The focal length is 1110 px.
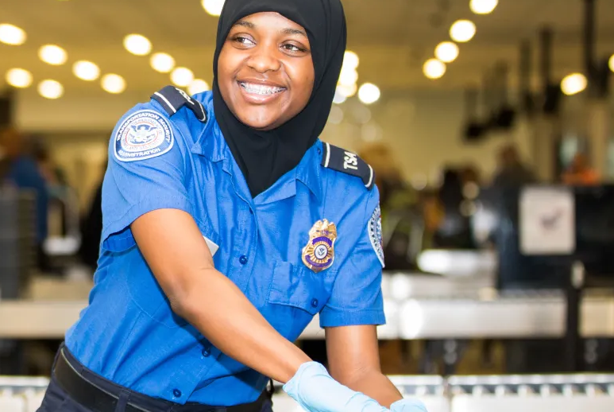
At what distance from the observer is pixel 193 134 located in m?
1.60

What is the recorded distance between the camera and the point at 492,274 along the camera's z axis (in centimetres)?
725

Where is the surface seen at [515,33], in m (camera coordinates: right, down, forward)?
(2.36, -1.95, 12.82)

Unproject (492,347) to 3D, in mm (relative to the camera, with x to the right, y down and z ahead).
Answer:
(1578, 1201, 9545)

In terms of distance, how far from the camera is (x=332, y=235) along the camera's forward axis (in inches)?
63.9

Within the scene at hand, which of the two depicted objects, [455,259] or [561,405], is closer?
[561,405]

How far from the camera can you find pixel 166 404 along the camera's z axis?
1.60m

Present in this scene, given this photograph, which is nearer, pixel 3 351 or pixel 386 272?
pixel 3 351

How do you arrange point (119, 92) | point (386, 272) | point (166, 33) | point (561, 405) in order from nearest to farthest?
point (561, 405)
point (386, 272)
point (166, 33)
point (119, 92)

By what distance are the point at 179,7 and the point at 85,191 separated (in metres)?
10.1

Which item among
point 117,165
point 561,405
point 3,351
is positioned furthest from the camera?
point 3,351

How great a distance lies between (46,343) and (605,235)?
10.2 feet

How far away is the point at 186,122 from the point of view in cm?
160

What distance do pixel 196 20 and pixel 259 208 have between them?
10102 mm

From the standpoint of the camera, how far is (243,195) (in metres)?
1.59

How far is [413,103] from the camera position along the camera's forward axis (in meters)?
19.9

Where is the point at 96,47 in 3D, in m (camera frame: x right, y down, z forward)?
(-2.57, -1.93, 13.43)

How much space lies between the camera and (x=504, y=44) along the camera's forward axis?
13659 millimetres

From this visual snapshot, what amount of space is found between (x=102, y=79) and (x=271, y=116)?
51.9 feet

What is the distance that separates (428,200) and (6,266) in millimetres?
6358

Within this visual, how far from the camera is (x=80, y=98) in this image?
19582 millimetres

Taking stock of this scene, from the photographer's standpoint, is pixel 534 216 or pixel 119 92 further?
pixel 119 92

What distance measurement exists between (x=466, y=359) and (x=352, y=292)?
23.5 feet
